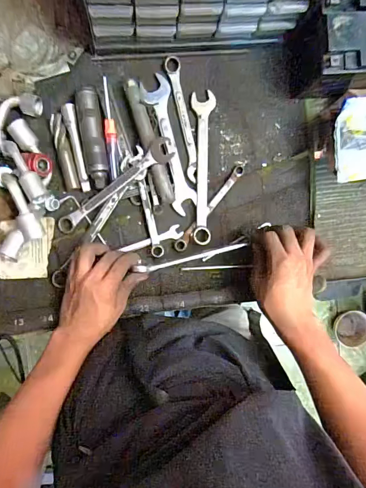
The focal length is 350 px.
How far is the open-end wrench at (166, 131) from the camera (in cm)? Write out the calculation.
Edge pixels: (154, 90), (185, 216)
Real size across the view ~ 19.6 cm
Size in pixels = sqrt((185 - 154)**2 + (216 - 90)**2) = 130 px
Depth = focal length * real size / size in pixels = 350 * 19.6 / 130 = 52.8 cm
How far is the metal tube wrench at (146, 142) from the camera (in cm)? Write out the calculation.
Edge pixels: (129, 79), (169, 203)
Real size across the view ~ 19.0 cm
Size in pixels = sqrt((169 - 129)**2 + (203 - 79)**2) = 130 px
Depth = focal length * real size / size in pixels = 350 * 19.0 / 130 = 51.2 cm
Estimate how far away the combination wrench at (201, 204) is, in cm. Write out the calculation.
Edge pixels: (206, 90), (206, 245)
Real size across the view ~ 23.6 cm
Size in pixels = 245 - 90 = 155 px
Depth = focal length * real size / size in pixels = 350 * 23.6 / 155 = 53.3 cm
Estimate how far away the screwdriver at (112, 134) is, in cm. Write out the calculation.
Edge pixels: (103, 75), (116, 178)
Real size across the view ~ 14.8 cm
Size in pixels = sqrt((116 - 103)**2 + (178 - 75)**2) = 104 px
Depth = focal length * real size / size in pixels = 350 * 14.8 / 104 = 49.8 cm
